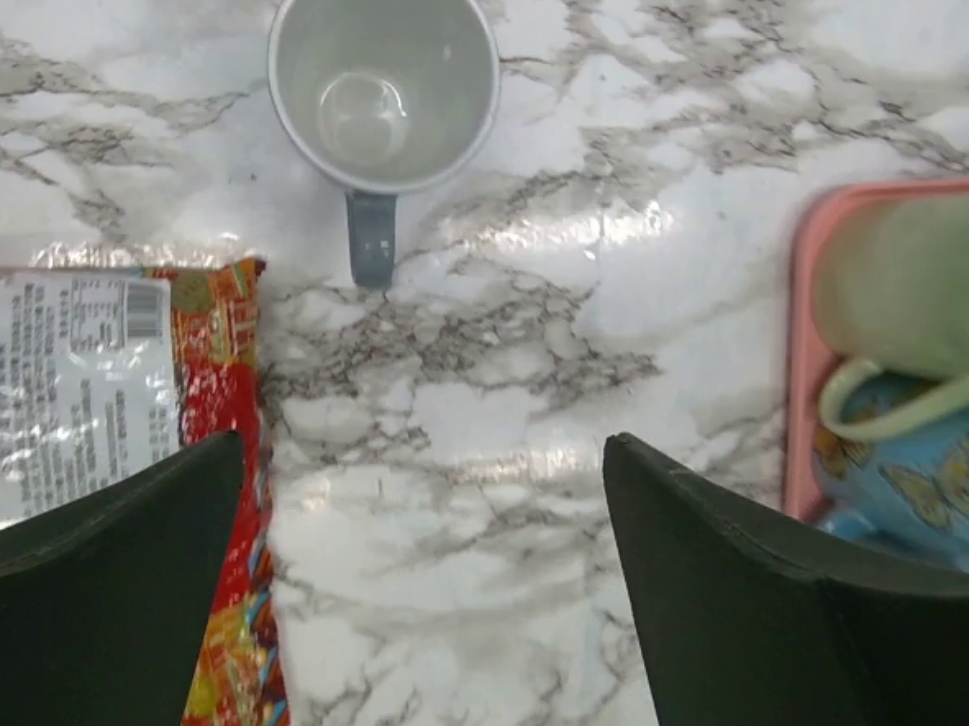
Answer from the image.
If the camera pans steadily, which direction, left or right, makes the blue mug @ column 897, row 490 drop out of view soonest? Left.
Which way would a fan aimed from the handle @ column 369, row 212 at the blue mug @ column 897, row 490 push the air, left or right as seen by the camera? Right.
